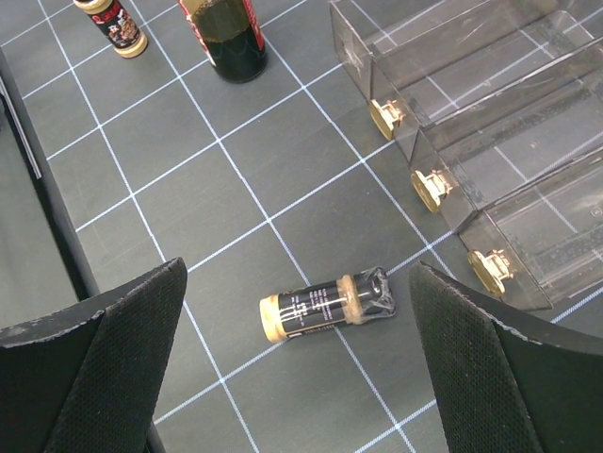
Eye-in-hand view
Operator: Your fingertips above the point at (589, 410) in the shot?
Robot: yes
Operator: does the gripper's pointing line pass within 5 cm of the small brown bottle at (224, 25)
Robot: no
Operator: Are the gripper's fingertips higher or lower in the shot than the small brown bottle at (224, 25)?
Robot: lower
